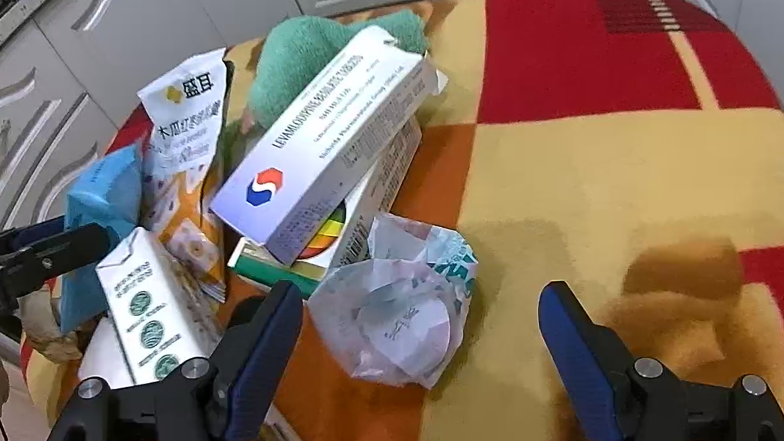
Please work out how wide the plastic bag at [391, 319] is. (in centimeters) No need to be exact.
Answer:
5
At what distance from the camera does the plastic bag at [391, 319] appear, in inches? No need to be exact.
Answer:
5
